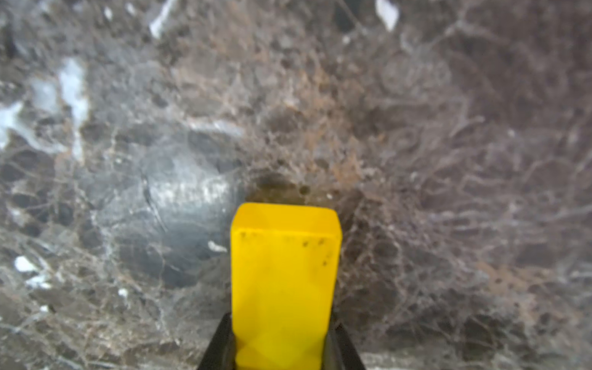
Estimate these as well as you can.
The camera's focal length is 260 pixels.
From this vantage point, how far off is the yellow block at [285, 269], in cm? Return JSON.
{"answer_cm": 7.4}
Give the depth of pixel [348, 351] relative to the camera. I need it in cm. Return JSON.
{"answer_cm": 7.5}
Pixel [495, 250] and pixel [80, 17]: which one is nearer to the camera? Return JSON.
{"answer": "pixel [80, 17]"}
How far is the worktop at [469, 149] from me, looking through this camera, in cm? Return JSON.
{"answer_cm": 7.5}
What's the distance between pixel [141, 197] and the worktop at [469, 149], in cm? Return JSON.
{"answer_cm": 10.0}
